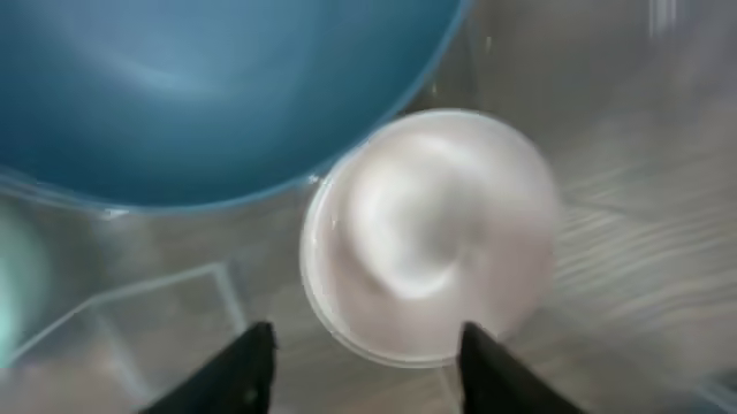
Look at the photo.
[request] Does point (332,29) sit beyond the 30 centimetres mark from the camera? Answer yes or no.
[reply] No
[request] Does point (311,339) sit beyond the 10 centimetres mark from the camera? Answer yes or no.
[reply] Yes
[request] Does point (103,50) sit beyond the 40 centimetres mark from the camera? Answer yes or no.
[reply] No
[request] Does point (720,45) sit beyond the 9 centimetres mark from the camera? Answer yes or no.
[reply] Yes
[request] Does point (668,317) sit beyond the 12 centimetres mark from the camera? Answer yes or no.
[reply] Yes
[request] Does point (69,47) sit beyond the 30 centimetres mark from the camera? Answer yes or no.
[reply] No
